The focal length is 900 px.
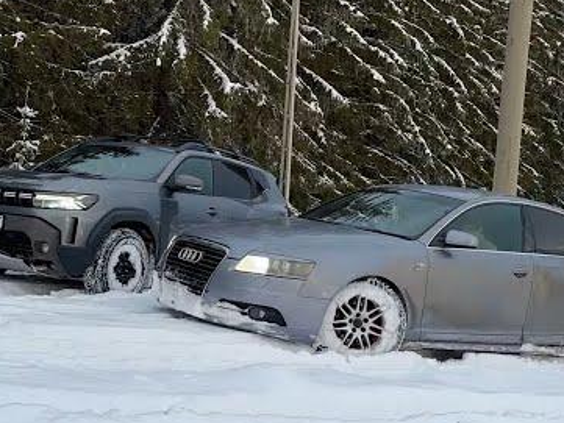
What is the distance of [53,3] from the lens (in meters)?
22.3

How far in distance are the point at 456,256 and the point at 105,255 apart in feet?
11.1

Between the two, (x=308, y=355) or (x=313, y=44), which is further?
(x=313, y=44)

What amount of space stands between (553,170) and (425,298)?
37700 mm

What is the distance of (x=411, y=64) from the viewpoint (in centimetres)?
3007

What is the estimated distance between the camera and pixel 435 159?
3212 cm

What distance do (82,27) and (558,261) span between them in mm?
15948

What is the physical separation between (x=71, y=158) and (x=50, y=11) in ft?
42.4

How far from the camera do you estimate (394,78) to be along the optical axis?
2808cm

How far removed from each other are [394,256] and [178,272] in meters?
1.71

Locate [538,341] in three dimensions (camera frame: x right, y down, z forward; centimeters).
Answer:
(211, 107, 745)

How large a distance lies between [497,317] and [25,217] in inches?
169

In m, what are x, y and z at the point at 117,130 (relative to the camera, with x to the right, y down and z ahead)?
(-4.07, -2.02, 22.36)

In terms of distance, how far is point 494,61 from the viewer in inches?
1428

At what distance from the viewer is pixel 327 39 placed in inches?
1073

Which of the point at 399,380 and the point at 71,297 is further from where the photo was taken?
the point at 71,297

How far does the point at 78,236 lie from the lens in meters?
8.34

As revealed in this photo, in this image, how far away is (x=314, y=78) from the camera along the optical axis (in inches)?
1049

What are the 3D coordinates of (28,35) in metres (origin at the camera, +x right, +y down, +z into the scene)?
(-5.79, -4.04, 20.57)

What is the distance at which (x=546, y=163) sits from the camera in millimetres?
41791

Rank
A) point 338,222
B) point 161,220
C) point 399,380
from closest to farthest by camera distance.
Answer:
point 399,380 → point 338,222 → point 161,220

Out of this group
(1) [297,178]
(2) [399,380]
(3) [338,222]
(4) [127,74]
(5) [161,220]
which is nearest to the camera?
(2) [399,380]

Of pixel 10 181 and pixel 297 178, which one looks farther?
pixel 297 178
